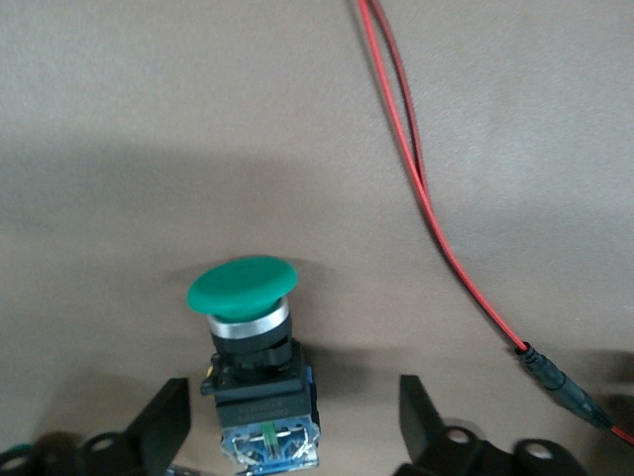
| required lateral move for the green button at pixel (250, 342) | left |
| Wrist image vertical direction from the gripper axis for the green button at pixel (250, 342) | up |
